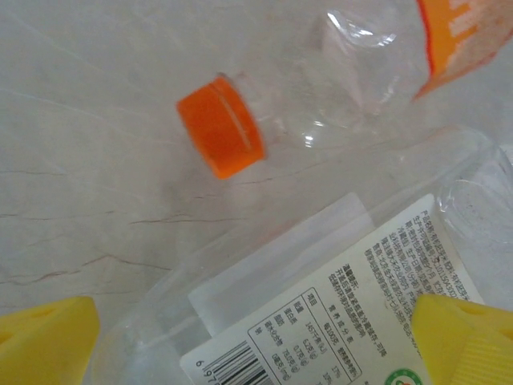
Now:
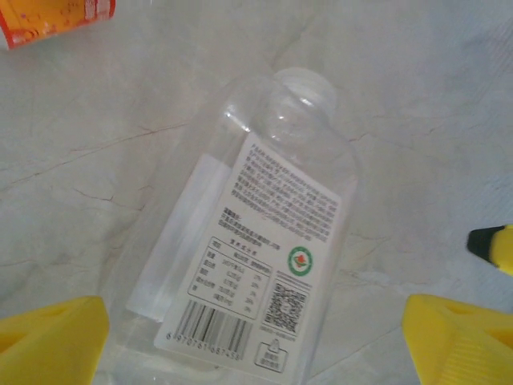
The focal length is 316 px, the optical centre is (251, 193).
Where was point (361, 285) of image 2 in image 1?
out of view
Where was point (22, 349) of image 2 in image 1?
on the gripper
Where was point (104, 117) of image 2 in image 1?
[423, 166]
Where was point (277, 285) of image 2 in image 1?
out of view
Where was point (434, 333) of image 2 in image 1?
on the gripper
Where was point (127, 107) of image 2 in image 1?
[442, 155]
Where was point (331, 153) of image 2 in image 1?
out of view
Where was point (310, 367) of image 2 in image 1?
out of view
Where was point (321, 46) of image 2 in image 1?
out of view
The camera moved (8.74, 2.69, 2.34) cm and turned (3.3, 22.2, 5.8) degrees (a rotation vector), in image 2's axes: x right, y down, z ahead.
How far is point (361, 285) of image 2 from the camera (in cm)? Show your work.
In image 1: out of view, so can't triangulate
Depth by eye ≈ 22.9 cm
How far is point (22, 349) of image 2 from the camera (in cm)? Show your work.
In image 1: it moves with the camera, so can't triangulate
Depth by eye ≈ 6.2 cm
